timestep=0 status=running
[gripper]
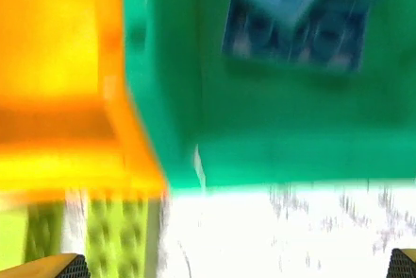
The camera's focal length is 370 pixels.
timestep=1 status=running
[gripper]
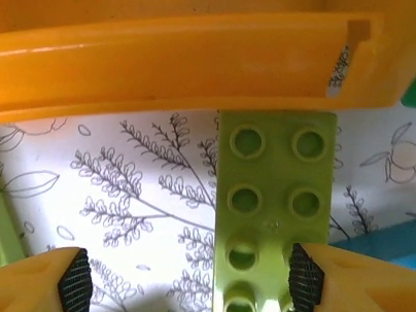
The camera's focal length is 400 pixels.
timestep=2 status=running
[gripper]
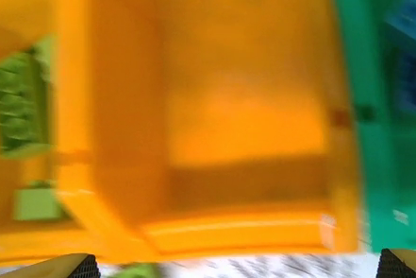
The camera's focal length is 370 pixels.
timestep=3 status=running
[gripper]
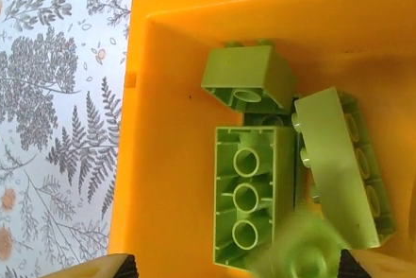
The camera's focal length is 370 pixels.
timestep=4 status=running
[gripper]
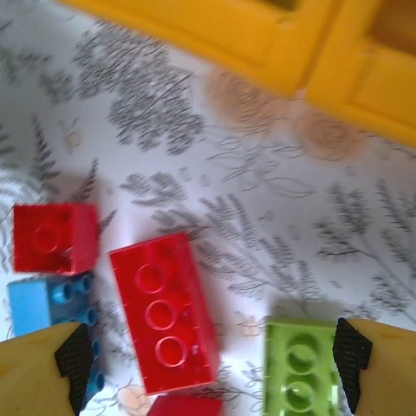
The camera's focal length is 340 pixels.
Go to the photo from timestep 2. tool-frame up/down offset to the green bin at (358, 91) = Up by 2.8 cm.
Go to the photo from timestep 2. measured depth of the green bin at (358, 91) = 13.1 cm.
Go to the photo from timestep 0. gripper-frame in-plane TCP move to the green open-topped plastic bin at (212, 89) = Left by 1.1 cm and up by 0.8 cm.
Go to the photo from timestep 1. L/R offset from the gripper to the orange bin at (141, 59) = Left by 1.1 cm.
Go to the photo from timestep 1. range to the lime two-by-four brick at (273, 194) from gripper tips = 3.1 cm.
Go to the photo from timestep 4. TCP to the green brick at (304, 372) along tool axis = 2.9 cm.
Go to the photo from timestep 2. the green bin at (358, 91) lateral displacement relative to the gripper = Right by 4.4 cm.
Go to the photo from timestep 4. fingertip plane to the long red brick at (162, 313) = 4.2 cm.
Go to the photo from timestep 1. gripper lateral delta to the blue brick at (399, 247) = Right by 6.2 cm.
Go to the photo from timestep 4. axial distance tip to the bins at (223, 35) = 6.9 cm.
